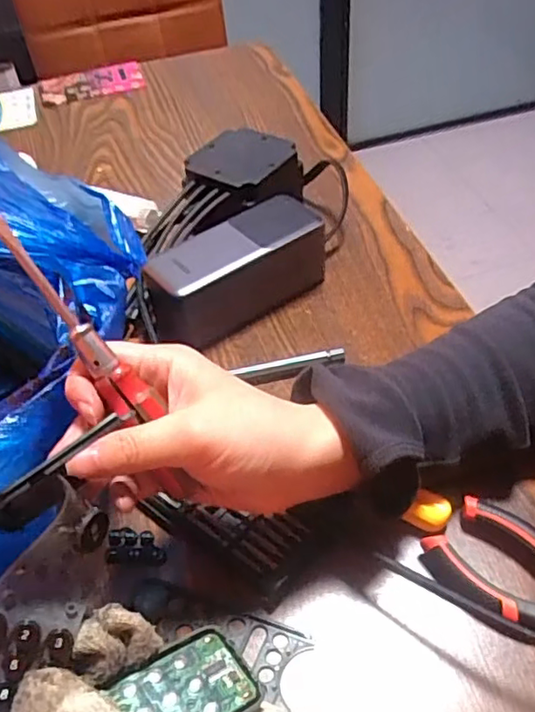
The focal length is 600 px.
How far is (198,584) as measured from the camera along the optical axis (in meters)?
0.308

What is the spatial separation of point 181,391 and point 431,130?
196.2 cm

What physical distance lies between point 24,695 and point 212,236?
32.7 centimetres

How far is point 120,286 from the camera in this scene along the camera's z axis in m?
0.338

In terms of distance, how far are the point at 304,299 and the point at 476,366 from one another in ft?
0.617

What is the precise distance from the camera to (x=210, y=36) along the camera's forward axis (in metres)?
1.315

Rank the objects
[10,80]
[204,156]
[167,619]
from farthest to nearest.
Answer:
[10,80] > [204,156] > [167,619]

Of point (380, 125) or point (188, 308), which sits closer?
point (188, 308)

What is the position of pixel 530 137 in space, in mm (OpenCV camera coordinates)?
(791, -621, 1968)

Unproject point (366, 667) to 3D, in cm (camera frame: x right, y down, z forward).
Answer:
(5.0, 15.6, 27.1)

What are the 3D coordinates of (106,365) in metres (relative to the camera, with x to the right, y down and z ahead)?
(-0.068, 0.007, 0.258)

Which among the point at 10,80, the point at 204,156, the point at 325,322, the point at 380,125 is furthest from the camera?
the point at 380,125

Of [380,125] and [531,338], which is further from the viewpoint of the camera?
[380,125]

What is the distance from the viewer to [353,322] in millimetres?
451

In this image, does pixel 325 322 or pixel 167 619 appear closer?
pixel 167 619

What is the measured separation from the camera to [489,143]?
199.3 centimetres

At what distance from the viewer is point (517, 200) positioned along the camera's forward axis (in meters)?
1.813

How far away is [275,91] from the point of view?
28.68 inches

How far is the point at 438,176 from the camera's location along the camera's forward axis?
1914mm

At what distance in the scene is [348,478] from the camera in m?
0.277

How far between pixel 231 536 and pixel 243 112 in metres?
0.525

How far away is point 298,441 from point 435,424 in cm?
7.9

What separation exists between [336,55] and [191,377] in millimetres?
1721
